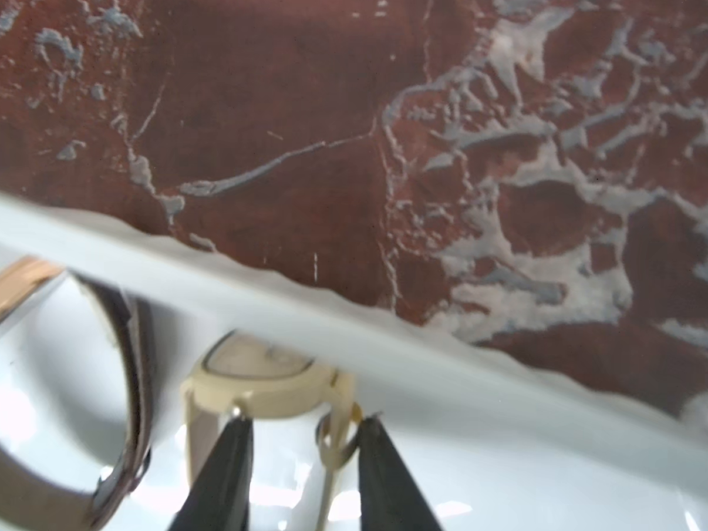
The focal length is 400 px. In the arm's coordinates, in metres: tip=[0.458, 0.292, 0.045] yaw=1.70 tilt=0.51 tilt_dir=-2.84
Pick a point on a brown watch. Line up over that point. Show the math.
Brown watch: at (21, 416)
Going straight down, the gripper lands at: (309, 398)
Gap right in the picture ~ -0.091 m
Gap up in the picture ~ -0.008 m
Picture right, in the arm's axes = (cos(yaw), sin(yaw)) = (cos(1.70), sin(1.70)) = (-0.129, 0.992)
Picture up, in the arm's axes = (-sin(yaw), cos(yaw)) = (-0.992, -0.129)
Move = gap right * picture right + gap up * picture up = -0.091 * (-0.129, 0.992) + (-0.008) * (-0.992, -0.129) = (0.020, -0.089) m
Target = tip + move = (0.458, 0.292) + (0.020, -0.089) = (0.478, 0.203) m
Length of the move = sqrt(0.020**2 + (-0.089)**2) = 0.091 m
Lined up already (within 0.02 m)? 0.091 >= 0.02, so no
